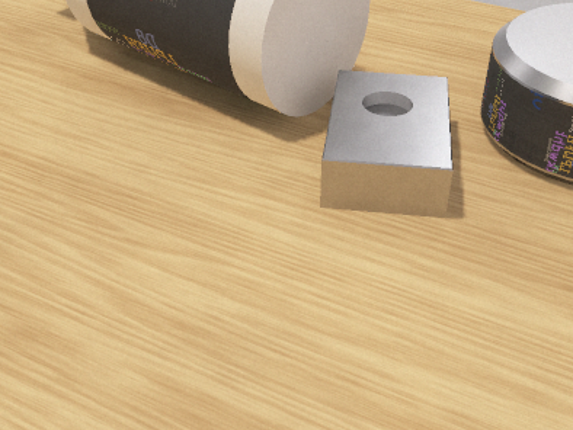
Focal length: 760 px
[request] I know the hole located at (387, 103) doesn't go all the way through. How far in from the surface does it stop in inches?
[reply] 0.2
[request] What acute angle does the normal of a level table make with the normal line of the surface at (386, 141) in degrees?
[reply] 0
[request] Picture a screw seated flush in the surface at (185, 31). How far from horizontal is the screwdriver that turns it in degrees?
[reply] 1
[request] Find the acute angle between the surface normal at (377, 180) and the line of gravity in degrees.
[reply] 90
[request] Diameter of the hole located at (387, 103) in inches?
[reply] 0.7
